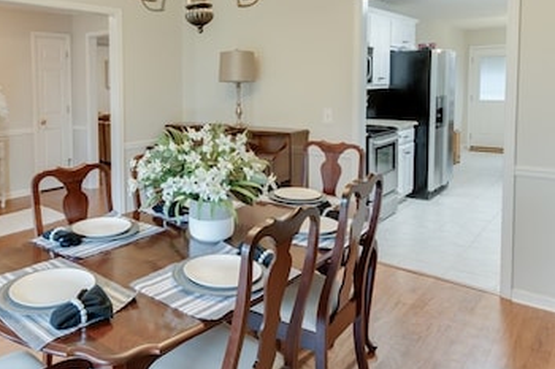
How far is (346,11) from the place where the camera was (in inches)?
148

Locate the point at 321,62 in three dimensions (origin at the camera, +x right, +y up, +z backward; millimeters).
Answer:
(330, 985, -3961)

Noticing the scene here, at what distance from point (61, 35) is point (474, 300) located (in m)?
5.34

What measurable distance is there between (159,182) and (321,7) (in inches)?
99.2

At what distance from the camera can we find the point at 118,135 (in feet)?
13.5

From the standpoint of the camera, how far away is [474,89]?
1020 cm

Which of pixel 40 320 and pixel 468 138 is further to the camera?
pixel 468 138

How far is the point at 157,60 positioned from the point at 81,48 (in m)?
2.16

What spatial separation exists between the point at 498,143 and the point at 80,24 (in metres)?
7.97

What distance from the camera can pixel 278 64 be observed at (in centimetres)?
416

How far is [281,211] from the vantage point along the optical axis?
251cm

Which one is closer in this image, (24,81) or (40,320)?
(40,320)

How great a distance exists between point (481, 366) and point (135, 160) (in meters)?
1.93

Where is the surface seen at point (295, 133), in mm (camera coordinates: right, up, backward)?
(127, 418, -4009)

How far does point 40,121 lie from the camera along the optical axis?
572cm

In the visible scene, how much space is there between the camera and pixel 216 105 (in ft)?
15.0

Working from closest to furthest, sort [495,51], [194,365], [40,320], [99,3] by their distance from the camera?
1. [40,320]
2. [194,365]
3. [99,3]
4. [495,51]

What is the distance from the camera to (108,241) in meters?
1.95

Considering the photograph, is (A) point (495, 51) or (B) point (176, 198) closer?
(B) point (176, 198)

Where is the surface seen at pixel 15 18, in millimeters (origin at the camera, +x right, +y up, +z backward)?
(-3141, 1996, -5253)

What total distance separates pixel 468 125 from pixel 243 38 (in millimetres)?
7336

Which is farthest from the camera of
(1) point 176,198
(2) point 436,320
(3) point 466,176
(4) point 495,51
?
(4) point 495,51

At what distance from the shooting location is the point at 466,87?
1024 cm
